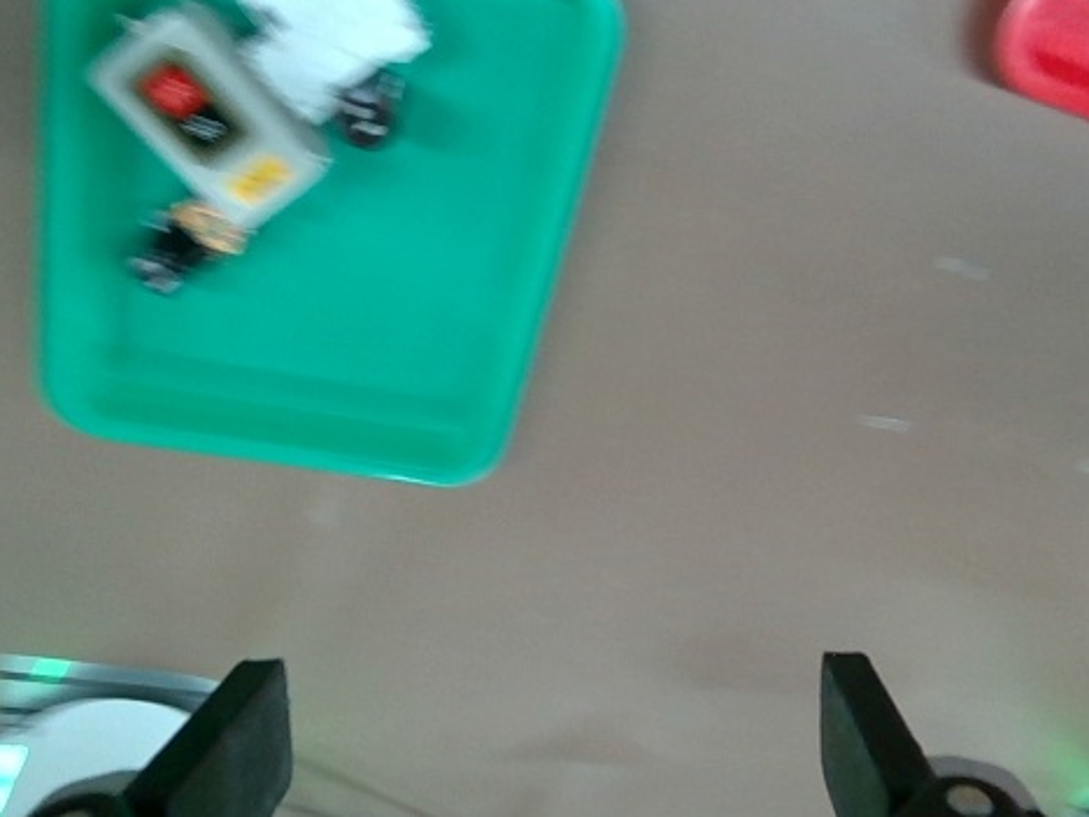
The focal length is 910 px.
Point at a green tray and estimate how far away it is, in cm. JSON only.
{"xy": [364, 345], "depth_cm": 56.0}
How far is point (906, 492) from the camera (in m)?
0.692
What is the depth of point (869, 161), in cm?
55.1
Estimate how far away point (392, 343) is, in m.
0.562
